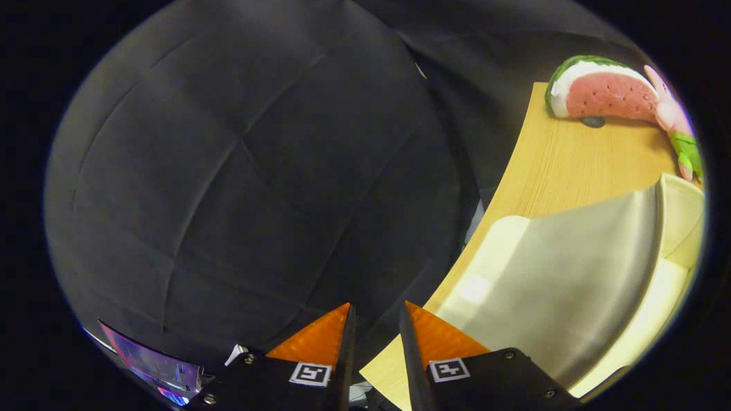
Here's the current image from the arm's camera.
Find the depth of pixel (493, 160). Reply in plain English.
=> Measured from the camera, pixel (493, 160) is 31.0 inches away.
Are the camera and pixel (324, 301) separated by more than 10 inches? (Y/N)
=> Y
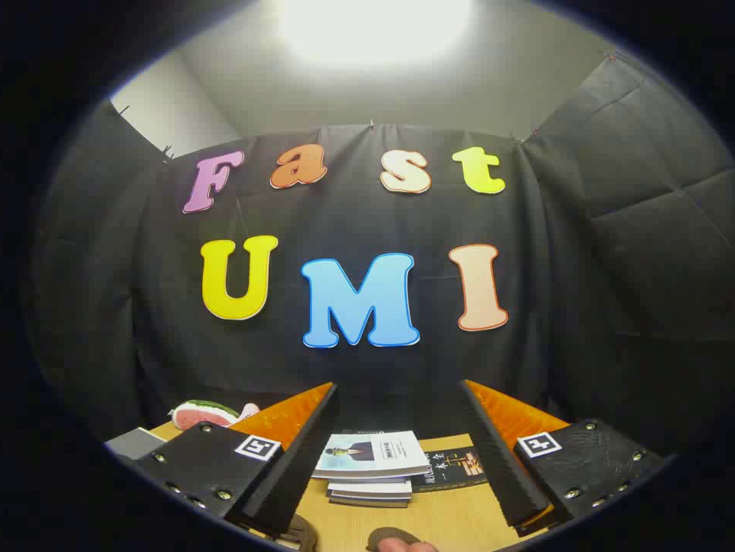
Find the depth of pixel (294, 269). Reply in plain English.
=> Measured from the camera, pixel (294, 269) is 30.9 inches away.
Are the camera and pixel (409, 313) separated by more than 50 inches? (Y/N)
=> N
